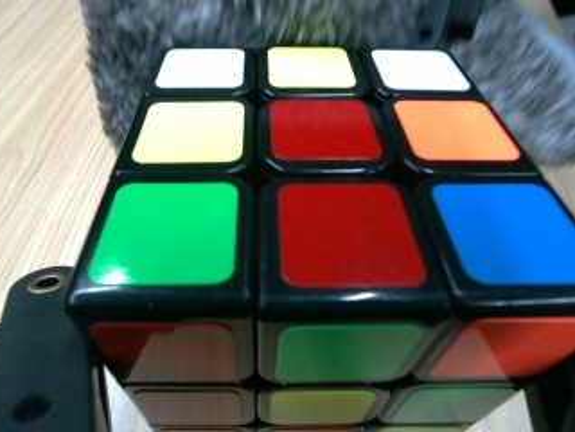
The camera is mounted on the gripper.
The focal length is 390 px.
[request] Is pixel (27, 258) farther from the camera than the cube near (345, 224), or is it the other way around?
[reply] pixel (27, 258)
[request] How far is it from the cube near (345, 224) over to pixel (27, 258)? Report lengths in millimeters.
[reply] 205 millimeters
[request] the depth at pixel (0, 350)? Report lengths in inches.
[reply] 2.2 inches
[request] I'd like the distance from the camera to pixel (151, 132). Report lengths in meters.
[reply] 0.065 meters
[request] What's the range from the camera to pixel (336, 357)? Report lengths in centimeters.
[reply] 5.7 centimeters
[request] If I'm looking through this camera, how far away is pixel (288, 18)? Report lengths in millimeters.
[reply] 82 millimeters
